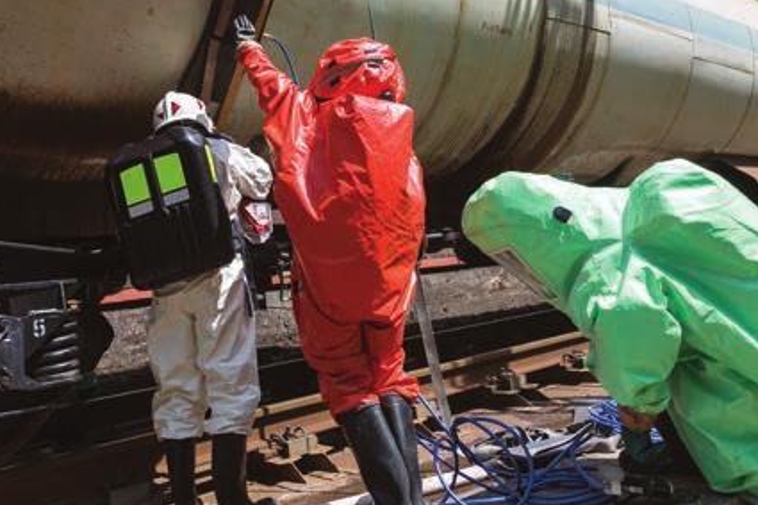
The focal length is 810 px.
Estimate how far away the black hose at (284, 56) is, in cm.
344.3
